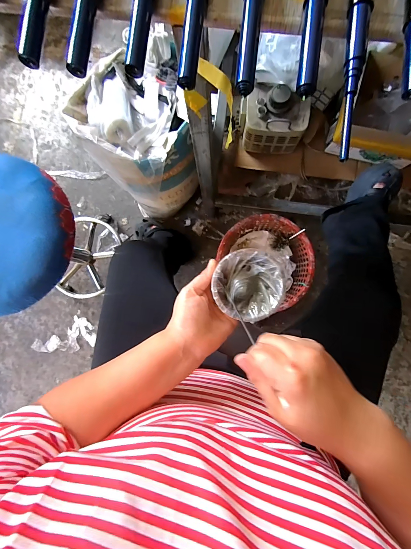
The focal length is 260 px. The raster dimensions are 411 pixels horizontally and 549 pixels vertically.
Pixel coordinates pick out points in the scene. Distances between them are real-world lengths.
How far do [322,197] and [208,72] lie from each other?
31.60 inches

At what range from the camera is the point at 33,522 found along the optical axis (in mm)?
151

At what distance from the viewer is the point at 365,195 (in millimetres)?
743

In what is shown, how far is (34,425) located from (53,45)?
1450 mm

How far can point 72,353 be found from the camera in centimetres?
102.0

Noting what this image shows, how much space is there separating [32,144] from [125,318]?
967 mm

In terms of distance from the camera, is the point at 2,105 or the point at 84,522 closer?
the point at 84,522

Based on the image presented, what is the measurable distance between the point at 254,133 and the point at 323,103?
0.960ft

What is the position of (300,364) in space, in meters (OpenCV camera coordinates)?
(0.073, 0.069, 0.199)

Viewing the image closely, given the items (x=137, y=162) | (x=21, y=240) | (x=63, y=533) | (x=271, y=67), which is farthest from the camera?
(x=271, y=67)

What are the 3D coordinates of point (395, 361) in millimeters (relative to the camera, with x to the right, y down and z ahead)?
(696, 318, 944)

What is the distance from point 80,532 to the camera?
0.148m

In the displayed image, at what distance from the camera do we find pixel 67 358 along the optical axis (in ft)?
3.329

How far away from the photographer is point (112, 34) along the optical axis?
109.6 centimetres

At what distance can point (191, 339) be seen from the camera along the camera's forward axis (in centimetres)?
29.5

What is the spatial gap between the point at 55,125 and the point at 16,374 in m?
1.027

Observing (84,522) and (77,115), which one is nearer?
(84,522)

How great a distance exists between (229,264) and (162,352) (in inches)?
5.02

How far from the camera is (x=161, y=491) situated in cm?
16.7

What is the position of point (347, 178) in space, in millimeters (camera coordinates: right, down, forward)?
(492, -332, 894)

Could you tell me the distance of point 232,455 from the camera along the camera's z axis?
0.198m

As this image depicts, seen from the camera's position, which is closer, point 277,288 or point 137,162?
point 277,288

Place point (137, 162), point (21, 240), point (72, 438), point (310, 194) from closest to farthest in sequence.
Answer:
point (72, 438)
point (21, 240)
point (137, 162)
point (310, 194)
